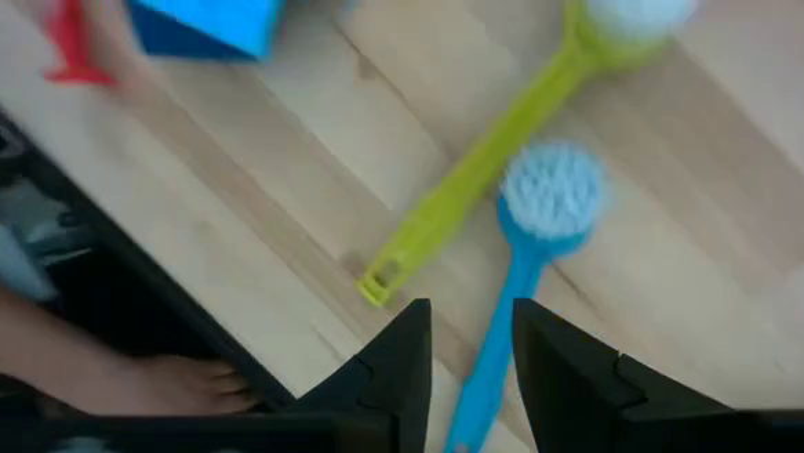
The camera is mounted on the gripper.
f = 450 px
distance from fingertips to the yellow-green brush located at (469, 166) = 9.4 cm
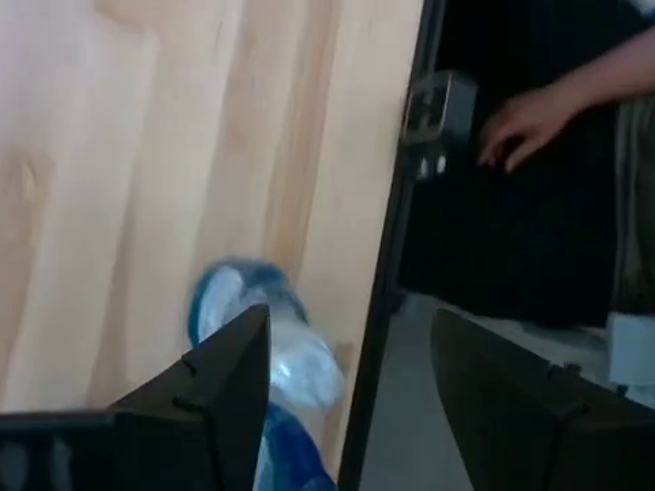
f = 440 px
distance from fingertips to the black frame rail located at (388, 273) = 27.7 cm
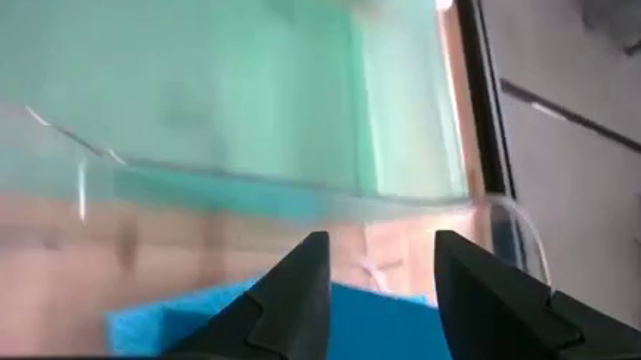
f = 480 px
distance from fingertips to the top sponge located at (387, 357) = 13.1 cm
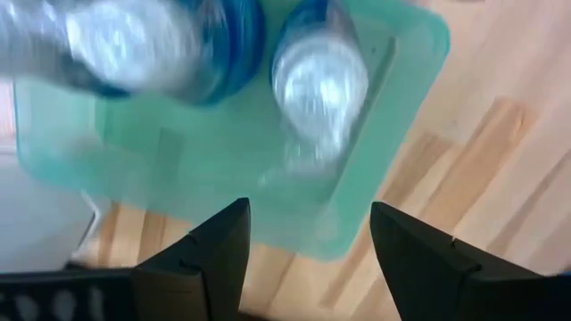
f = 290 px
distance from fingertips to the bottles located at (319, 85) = 4.8 cm
